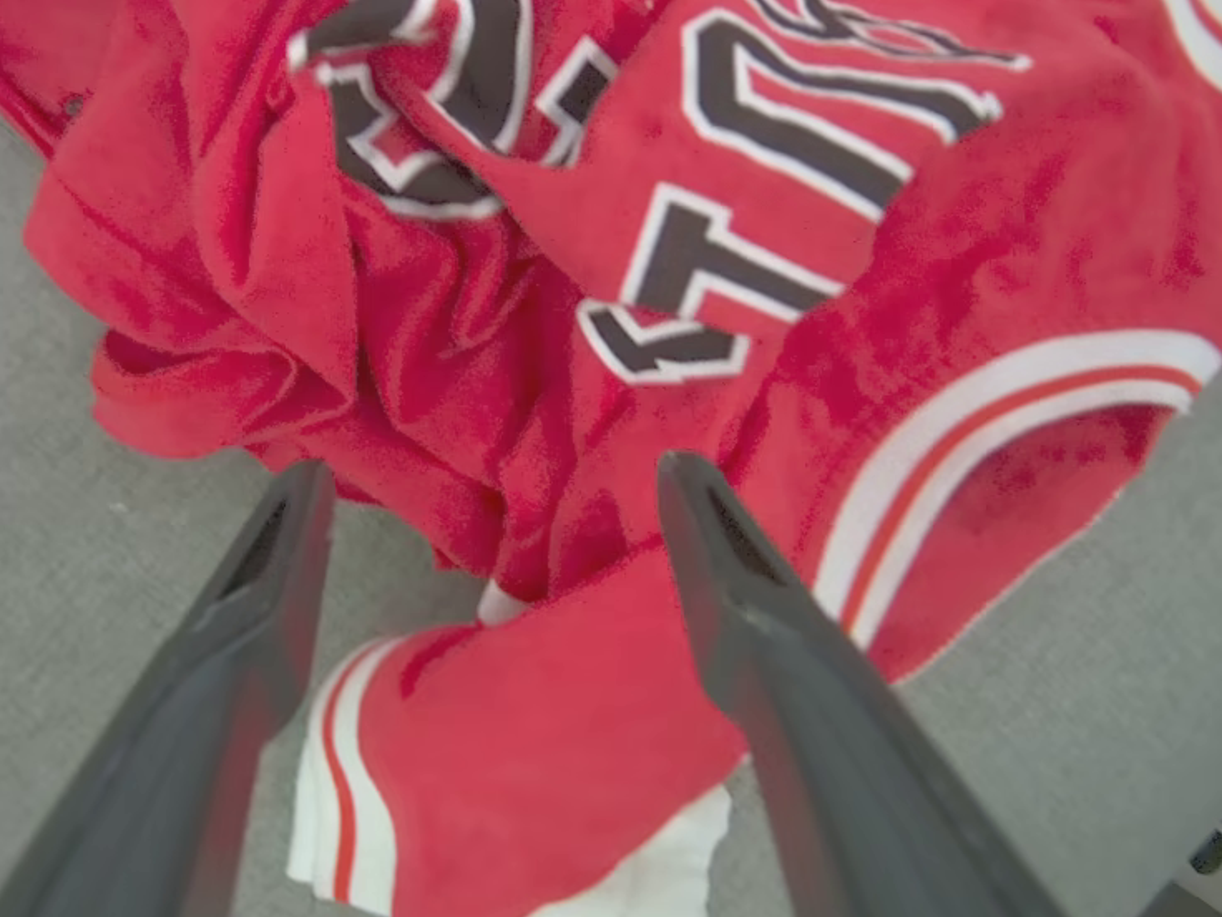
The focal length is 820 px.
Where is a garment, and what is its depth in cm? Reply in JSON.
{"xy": [608, 132], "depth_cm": 12.4}
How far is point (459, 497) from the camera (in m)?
0.17
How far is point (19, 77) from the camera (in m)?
0.18
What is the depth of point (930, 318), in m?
0.17
